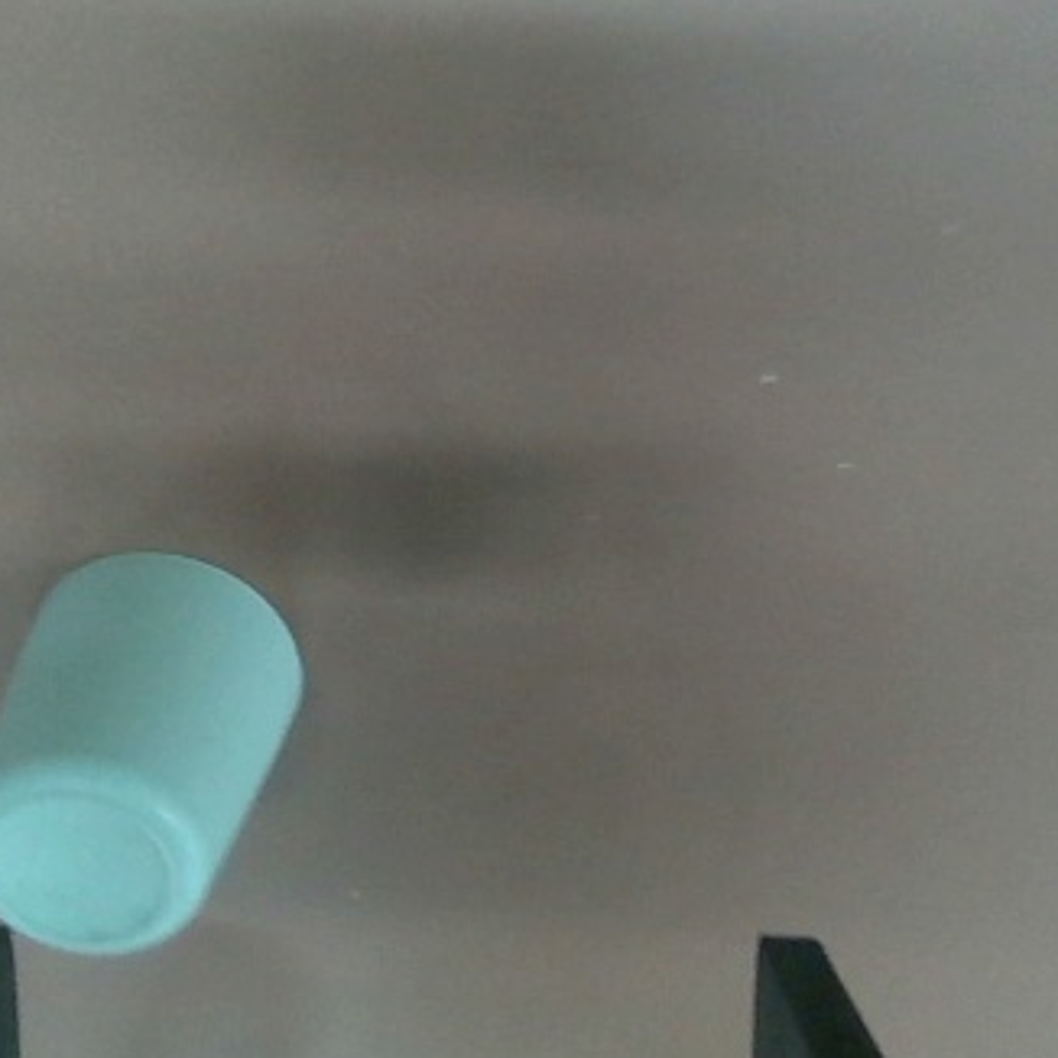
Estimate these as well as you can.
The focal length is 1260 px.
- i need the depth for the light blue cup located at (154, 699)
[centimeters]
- 29.7 centimeters
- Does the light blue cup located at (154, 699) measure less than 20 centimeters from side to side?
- yep
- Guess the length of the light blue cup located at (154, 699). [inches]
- 4.0 inches
